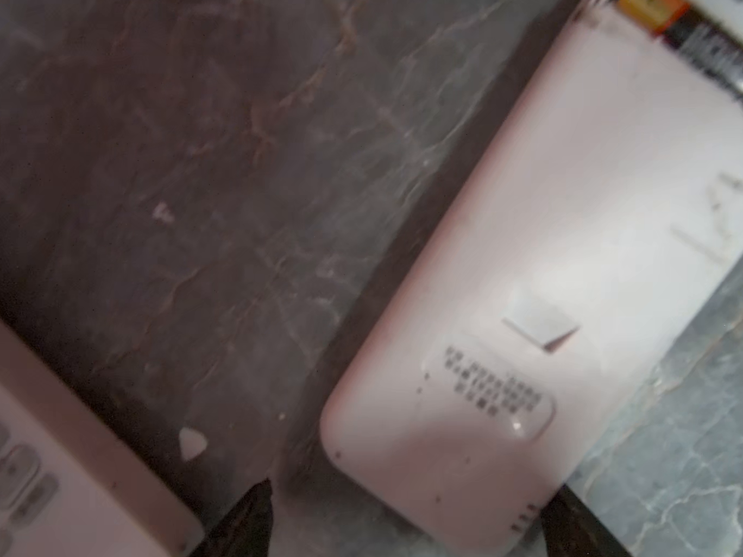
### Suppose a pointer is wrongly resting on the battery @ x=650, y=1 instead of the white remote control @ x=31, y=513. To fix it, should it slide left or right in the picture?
left

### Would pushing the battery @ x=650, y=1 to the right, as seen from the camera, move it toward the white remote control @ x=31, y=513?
no

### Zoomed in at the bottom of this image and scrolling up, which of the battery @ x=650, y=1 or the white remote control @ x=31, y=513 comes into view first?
the white remote control

